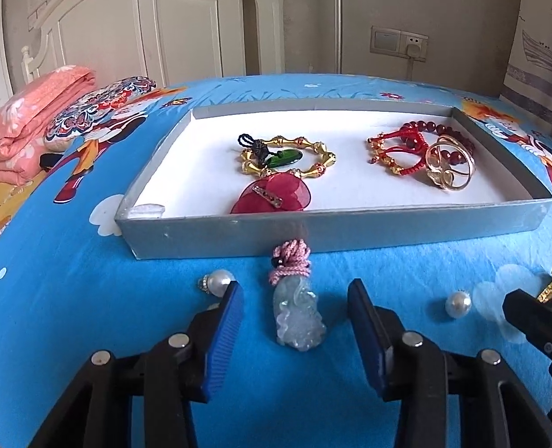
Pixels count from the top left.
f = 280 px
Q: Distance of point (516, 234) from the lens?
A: around 0.143 metres
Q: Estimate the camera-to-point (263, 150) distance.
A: around 0.215 metres
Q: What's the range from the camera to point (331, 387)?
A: around 0.096 metres
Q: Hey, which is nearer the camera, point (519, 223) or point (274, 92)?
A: point (519, 223)
